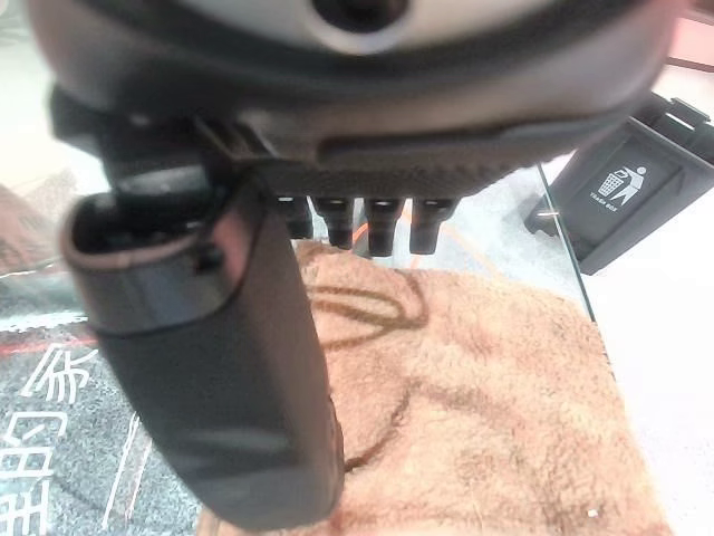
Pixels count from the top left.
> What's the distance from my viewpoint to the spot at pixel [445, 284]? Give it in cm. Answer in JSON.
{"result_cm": 20.7}
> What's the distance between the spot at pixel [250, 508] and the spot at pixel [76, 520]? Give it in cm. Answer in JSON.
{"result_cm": 10.6}
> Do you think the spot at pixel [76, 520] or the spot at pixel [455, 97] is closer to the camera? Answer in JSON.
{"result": "spot at pixel [455, 97]"}
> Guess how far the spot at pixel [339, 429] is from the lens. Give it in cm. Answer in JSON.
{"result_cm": 14.5}
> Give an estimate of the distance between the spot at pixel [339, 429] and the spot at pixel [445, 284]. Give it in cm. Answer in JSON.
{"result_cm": 10.8}
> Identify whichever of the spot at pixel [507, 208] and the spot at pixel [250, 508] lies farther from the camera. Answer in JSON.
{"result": "spot at pixel [507, 208]"}
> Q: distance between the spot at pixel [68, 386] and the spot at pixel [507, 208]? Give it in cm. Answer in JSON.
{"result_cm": 32.5}
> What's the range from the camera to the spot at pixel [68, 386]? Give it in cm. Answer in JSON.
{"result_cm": 14.9}
